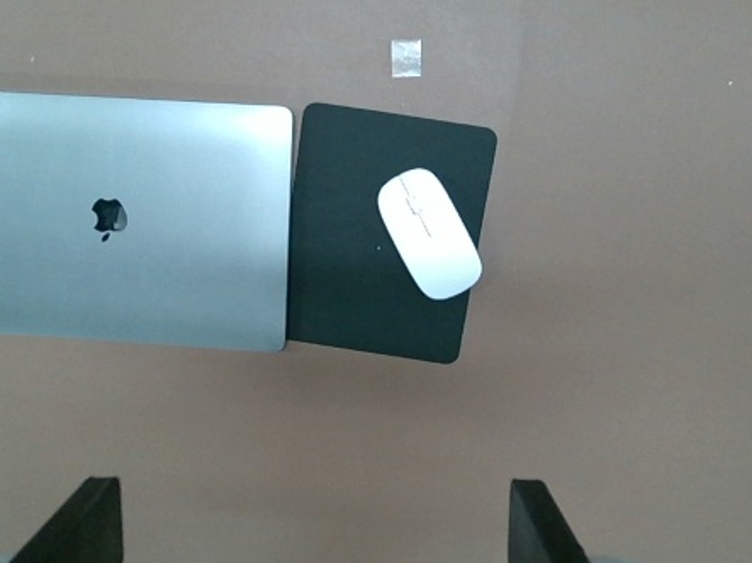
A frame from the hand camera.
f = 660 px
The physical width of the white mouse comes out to 5.5cm.
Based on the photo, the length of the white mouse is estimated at 11.0cm.
